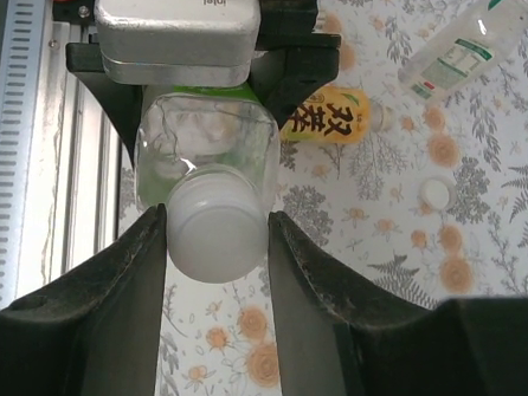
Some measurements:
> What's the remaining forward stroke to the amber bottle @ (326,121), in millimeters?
approximately 262 mm
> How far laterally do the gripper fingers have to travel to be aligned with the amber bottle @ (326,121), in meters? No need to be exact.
right 0.11 m
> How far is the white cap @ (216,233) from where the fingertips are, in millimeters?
approximately 14 mm
